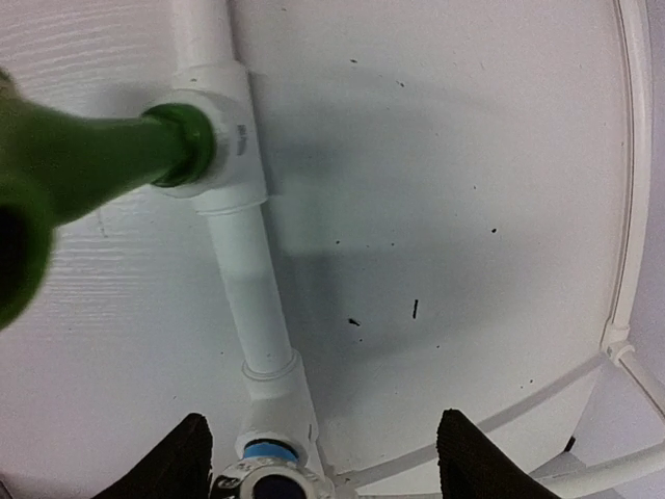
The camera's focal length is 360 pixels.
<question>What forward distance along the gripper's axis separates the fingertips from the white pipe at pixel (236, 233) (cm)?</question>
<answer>8.4</answer>
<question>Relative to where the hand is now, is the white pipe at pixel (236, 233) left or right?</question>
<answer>left</answer>
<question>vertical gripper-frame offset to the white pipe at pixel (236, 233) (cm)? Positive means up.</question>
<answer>2.4</answer>
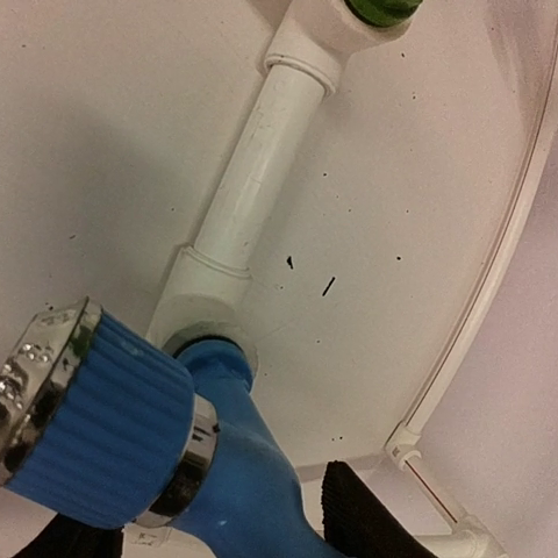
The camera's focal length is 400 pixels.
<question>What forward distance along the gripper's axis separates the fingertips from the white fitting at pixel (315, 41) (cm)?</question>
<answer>10.2</answer>
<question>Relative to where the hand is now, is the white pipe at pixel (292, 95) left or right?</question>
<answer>right</answer>
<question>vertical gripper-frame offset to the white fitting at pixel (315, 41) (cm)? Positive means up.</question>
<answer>11.1</answer>
